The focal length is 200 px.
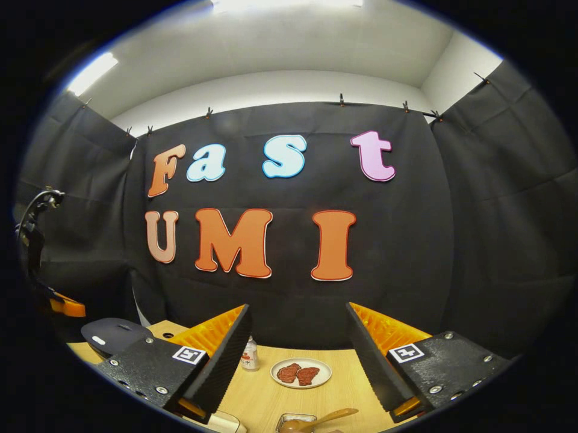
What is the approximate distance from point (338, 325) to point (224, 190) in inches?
33.12

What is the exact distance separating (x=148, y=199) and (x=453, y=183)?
5.517ft

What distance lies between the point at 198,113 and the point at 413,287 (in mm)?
1782

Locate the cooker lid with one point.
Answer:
(114, 334)

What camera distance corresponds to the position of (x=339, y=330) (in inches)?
26.08

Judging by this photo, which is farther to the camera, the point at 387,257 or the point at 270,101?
the point at 270,101

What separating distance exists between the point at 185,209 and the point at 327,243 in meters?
0.70

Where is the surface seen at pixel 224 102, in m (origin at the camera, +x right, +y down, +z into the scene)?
(-0.497, -0.974, 1.153)

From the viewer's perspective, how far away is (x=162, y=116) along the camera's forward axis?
1.17 metres

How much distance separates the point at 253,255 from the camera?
778mm

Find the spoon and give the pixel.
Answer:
(326,416)

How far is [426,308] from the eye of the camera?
59.8cm

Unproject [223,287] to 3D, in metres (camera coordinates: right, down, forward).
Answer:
(-0.298, 0.360, 0.784)

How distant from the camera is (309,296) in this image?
0.72 m

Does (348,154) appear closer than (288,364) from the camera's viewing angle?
No

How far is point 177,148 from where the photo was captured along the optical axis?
36.73 inches

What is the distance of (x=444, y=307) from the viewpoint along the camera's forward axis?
0.57 meters

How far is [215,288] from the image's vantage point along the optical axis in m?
0.79

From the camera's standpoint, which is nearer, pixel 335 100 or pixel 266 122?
pixel 266 122
